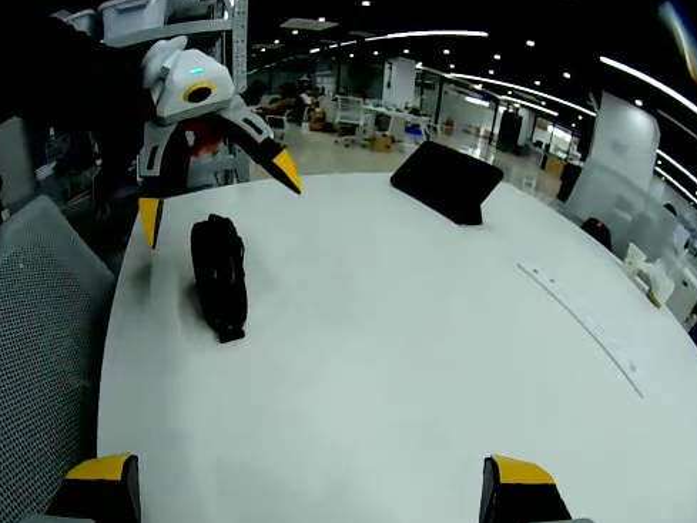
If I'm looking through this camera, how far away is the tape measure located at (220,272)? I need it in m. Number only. 0.252
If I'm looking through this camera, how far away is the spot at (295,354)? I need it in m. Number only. 0.244
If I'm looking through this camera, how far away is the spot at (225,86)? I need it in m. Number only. 0.237
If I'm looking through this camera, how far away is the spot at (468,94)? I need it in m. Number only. 5.093
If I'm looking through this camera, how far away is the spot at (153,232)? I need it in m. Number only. 0.264
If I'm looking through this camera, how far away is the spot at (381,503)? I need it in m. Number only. 0.147
